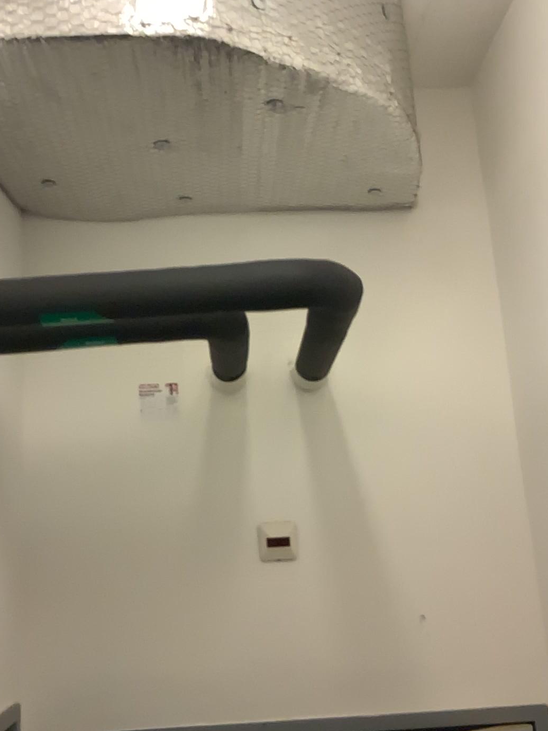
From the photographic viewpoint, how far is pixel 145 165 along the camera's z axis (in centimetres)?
184

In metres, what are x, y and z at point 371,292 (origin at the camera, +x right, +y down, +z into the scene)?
(0.25, -0.19, 2.16)

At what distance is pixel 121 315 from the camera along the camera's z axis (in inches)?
56.7

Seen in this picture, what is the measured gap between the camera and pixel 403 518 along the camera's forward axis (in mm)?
2050

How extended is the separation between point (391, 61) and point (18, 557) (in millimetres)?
1371

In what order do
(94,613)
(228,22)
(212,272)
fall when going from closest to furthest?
1. (212,272)
2. (228,22)
3. (94,613)

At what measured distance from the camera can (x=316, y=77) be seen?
1548mm

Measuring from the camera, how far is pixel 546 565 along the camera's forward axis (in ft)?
6.37

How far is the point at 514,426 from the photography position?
207 cm

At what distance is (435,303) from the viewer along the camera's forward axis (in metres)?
2.16

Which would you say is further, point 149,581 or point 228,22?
point 149,581

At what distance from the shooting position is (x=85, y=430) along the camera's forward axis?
202 cm

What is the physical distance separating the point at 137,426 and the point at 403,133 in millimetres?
921

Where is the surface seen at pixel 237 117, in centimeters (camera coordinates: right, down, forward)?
(-7, -49, 166)

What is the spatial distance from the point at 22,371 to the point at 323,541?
813mm

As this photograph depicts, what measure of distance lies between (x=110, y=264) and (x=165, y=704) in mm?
1057

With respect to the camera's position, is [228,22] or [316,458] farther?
[316,458]

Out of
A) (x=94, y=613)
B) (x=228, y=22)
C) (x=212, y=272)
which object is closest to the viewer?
(x=212, y=272)

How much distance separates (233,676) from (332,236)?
1092 mm

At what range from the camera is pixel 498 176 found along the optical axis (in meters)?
2.09

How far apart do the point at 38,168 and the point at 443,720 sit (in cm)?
149

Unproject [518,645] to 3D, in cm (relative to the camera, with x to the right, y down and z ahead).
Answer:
(56, 64, 200)

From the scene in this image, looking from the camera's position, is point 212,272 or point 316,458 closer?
point 212,272
